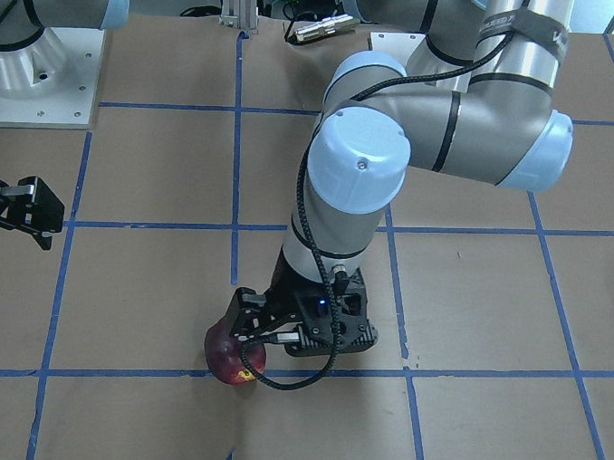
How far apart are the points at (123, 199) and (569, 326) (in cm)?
69.4
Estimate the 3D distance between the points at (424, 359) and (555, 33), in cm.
46.1
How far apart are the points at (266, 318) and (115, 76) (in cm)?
65.5
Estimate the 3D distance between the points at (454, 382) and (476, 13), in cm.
54.7
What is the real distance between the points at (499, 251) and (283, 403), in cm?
41.7
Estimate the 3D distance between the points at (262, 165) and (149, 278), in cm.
27.1
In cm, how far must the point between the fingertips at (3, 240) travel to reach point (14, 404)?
27.6
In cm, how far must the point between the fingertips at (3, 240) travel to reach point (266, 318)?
28.1
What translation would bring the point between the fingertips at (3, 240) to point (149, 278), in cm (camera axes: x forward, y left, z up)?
27.7, -9.0, -3.8
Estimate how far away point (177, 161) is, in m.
1.030
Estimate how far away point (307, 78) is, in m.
1.134
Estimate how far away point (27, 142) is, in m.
1.035
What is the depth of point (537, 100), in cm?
55.0
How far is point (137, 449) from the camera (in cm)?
79.7
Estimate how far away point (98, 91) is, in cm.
109.5
